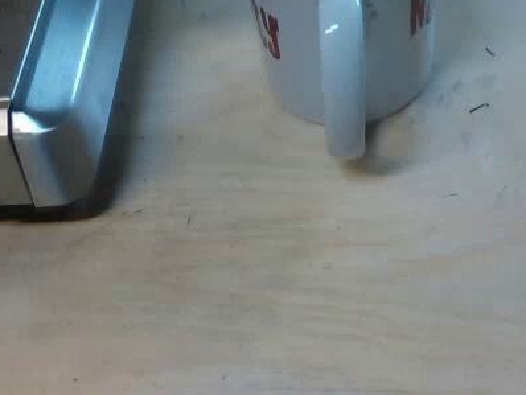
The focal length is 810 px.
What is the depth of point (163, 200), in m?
0.367
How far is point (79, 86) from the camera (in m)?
0.342
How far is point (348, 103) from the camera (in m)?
0.312
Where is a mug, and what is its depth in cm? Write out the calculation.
Location: (294, 45)
Edge pixels: (264, 62), (434, 62)
Span in the image = 434 - 264 = 170 px
Physical span ≈ 7.7 cm
Distance = focal length × physical span / span in the image = 810 × 7.7 / 170 = 36.7 cm
